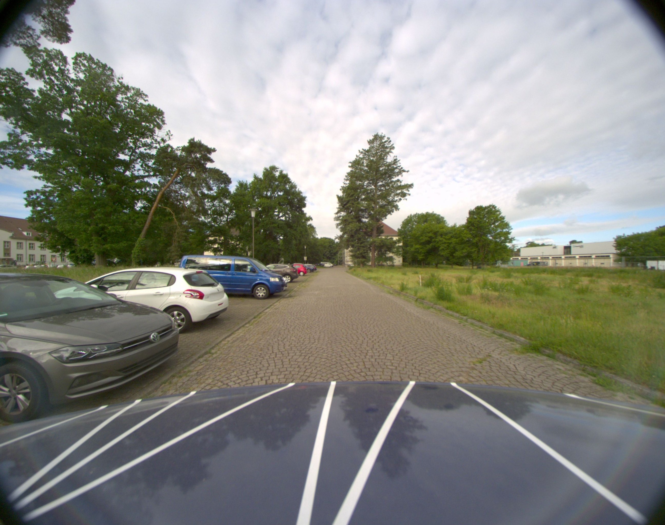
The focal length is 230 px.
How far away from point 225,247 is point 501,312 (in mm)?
46056

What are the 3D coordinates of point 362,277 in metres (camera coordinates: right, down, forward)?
(3.38, 1.46, 27.49)

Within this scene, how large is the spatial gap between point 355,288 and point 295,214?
46.8 metres

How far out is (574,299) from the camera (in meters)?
9.85

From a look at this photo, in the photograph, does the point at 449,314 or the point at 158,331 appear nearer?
the point at 158,331

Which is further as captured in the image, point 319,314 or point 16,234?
point 16,234

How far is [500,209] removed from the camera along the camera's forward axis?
39388mm

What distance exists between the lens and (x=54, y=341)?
2556 mm

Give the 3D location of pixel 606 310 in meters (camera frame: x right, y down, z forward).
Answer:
(8.69, 1.46, 7.43)

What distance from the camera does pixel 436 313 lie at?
8.27 meters

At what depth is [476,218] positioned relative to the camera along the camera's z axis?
40.3 m

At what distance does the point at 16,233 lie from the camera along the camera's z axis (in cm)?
7148

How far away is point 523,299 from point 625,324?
11.2ft

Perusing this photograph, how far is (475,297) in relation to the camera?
1047 cm

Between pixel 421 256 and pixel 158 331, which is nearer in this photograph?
pixel 158 331

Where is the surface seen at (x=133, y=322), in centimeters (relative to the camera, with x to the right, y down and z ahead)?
(-301, 86, 351)

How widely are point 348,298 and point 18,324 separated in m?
9.74

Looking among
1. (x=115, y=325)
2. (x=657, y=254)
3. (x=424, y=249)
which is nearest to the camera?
(x=115, y=325)

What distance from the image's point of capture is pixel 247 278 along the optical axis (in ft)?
34.2

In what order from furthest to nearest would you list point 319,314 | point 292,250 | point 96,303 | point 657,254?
point 657,254 > point 292,250 > point 319,314 > point 96,303

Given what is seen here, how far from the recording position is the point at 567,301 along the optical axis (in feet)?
30.7

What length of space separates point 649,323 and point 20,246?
125m

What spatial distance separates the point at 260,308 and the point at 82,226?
3522 cm
